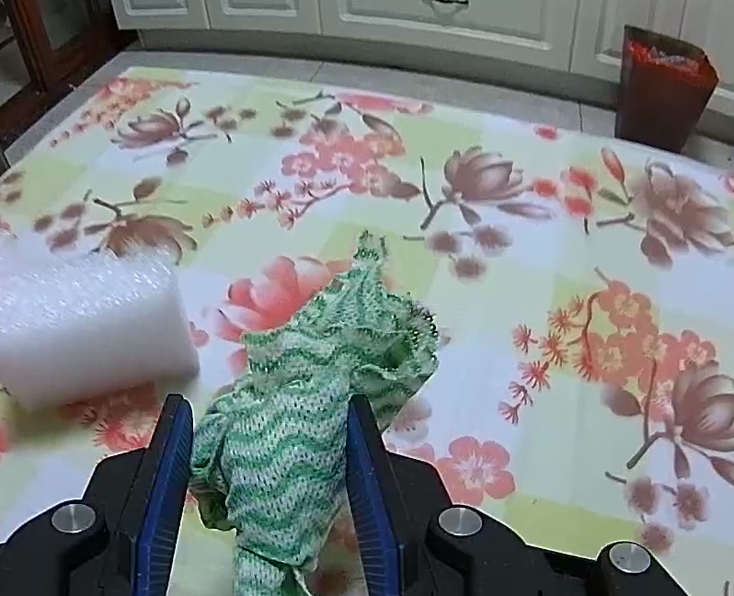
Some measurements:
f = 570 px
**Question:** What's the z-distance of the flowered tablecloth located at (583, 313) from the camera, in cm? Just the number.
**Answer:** 25.5

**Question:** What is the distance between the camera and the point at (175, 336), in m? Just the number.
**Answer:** 0.211

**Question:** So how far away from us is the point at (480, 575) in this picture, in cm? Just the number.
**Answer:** 6.8

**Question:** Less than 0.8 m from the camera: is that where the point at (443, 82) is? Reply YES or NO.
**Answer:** NO

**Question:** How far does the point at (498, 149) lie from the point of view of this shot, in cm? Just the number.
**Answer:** 33.7

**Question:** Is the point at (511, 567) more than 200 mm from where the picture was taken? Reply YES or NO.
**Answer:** NO

